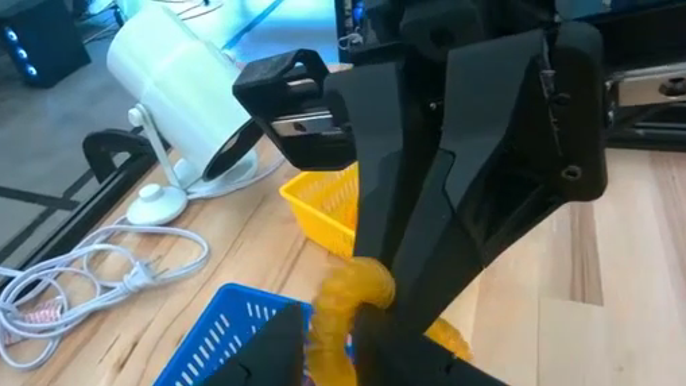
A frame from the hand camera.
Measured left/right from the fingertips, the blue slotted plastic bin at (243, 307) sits 0.047 m left.
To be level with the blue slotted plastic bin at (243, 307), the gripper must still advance 0.190 m.
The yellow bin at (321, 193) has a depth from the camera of 0.421 m.
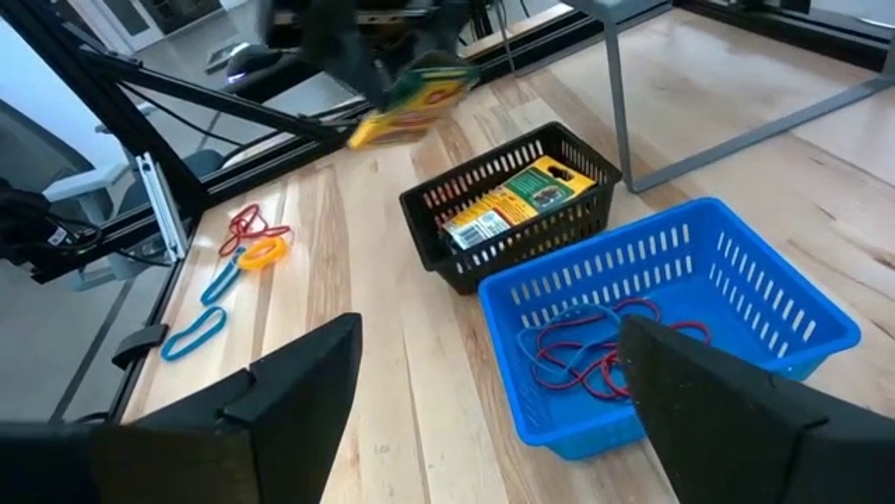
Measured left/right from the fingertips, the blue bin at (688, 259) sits 0.144 m right.
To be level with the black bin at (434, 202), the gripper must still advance 0.303 m.
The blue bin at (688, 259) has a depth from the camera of 0.291 m.
